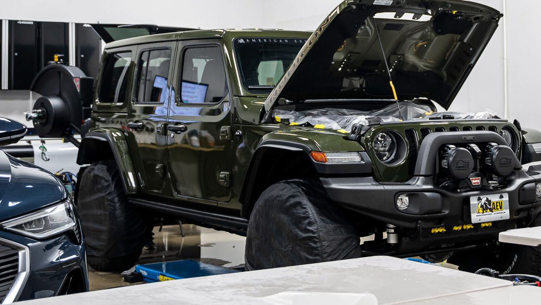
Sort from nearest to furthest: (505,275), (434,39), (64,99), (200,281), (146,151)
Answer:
(200,281)
(505,275)
(434,39)
(146,151)
(64,99)

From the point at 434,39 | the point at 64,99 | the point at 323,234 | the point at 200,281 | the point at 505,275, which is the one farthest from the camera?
the point at 64,99

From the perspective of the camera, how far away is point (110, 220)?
570cm

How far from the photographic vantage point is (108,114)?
5.95 metres

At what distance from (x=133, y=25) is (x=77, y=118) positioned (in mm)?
1240

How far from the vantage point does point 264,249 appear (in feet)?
12.7

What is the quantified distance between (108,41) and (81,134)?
99cm

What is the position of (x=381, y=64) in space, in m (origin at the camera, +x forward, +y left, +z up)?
(4.58, -0.72, 0.57)

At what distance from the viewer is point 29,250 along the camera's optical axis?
9.15 feet

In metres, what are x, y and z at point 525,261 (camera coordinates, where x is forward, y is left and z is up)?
(4.13, -1.52, -0.65)

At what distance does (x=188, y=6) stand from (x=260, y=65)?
658 cm

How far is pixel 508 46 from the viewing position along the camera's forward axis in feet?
22.9

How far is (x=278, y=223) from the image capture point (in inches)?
149

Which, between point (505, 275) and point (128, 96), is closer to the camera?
point (505, 275)

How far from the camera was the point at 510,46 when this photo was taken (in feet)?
22.9

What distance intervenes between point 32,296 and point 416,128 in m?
2.11

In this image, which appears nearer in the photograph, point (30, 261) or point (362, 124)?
point (30, 261)

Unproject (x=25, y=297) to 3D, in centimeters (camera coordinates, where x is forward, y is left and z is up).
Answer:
(272, 91, -54)

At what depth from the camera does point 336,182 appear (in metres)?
3.60

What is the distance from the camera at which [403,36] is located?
4.43 meters

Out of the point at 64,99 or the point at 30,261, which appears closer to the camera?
the point at 30,261

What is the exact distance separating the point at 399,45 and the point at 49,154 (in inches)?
190

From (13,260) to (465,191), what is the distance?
7.26 feet
